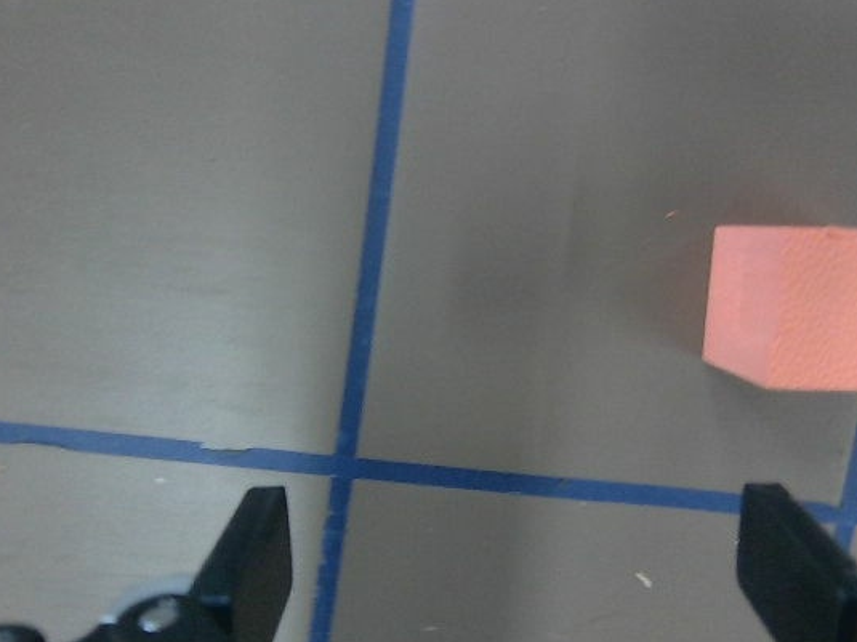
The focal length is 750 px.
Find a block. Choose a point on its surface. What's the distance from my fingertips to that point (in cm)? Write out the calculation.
Where the fingertips would meet: pixel (512, 504), depth ≈ 15.9 cm
Block: pixel (812, 308), depth ≈ 28.2 cm
Ahead = object depth - fingertip depth = 28.2 - 15.9 = 12.3 cm
Right of the fingertips ≈ 12.2 cm
Down from the fingertips ≈ -4.4 cm
Distance = sqrt(ahead^2 + right^2 + down^2) = sqrt(12.3^2 + 12.2^2 + (-4.4)^2) = 17.9 cm
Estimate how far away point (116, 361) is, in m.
0.329
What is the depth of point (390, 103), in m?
0.321
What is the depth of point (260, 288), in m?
0.328
